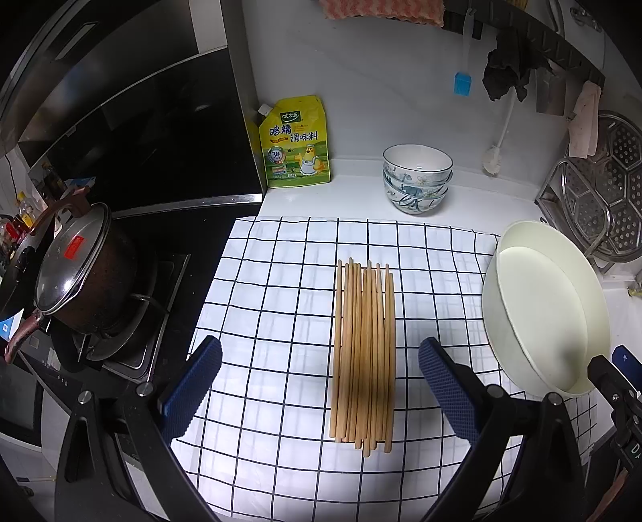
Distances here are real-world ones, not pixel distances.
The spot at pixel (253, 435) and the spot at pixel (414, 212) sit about 41.0 cm from each other.
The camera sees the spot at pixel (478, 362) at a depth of 26.1 cm.
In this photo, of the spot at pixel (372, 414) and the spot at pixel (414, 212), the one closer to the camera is the spot at pixel (372, 414).
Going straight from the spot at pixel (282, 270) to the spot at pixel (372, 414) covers 22.9 cm.
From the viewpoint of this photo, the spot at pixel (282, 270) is 35.4 cm away.
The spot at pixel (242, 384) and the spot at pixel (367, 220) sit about 30.1 cm from each other.
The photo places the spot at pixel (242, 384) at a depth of 26.6 cm.
